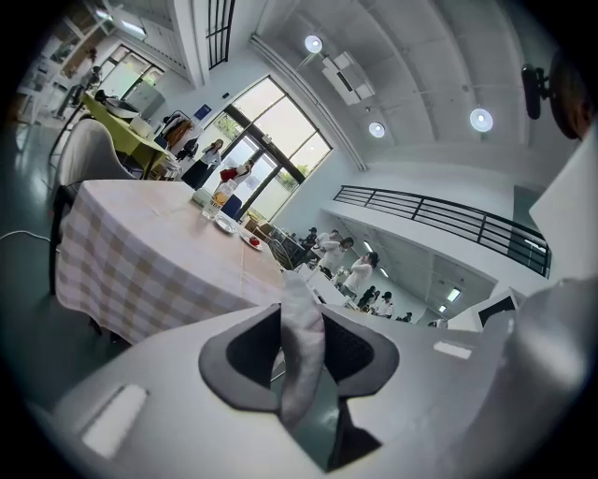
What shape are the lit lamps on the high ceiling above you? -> Round
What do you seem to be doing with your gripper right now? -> I seem to be holding a pale, soft-looking item between my dark gripper fingers.
i need the depth for point x=317, y=240
Measure in m. Number only. -> 3.64
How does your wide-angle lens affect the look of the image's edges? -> The view is strongly curved by the fisheye lens, and the corners fade to black.
How far from the camera would you say point x=376, y=119 is? Measure in m. Number only. -> 3.28
Can you tell me whether point x=358, y=162 or the pale soft strip at x=300, y=346 is closer to the camera? -> pale soft strip at x=300, y=346
